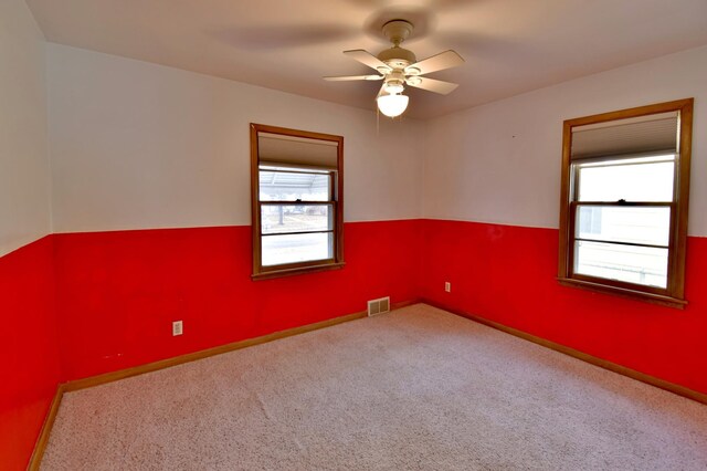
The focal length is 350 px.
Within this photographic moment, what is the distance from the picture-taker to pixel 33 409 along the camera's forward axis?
192cm

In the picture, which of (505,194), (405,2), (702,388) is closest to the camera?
(405,2)

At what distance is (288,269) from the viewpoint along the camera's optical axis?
3.58 m

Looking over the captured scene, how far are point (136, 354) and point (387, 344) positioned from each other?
2191mm

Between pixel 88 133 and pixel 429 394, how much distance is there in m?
3.15

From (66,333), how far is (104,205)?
98 cm

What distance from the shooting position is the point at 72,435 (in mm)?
2121

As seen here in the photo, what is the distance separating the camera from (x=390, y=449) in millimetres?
2025

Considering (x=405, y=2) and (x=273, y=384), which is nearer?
(x=405, y=2)

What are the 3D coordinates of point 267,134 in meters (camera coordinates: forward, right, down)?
(3.39, -0.83, -0.98)

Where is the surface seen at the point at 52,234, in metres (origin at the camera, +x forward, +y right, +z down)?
(2.46, -2.11, 0.00)

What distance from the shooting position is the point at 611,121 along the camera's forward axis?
2875mm

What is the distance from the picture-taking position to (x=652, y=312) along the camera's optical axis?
8.93ft

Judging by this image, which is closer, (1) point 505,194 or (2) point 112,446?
(2) point 112,446

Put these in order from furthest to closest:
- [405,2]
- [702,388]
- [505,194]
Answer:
1. [505,194]
2. [702,388]
3. [405,2]

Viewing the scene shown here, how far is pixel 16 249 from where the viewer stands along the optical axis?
5.55 ft

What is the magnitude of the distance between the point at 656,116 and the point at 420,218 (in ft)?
8.44

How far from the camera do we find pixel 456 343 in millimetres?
3504

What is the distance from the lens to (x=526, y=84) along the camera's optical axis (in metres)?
3.24

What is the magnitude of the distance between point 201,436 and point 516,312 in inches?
122

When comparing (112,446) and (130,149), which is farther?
(130,149)

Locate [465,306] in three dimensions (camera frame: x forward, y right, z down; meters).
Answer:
(4.23, 1.35, 0.86)

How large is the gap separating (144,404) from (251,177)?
6.51ft
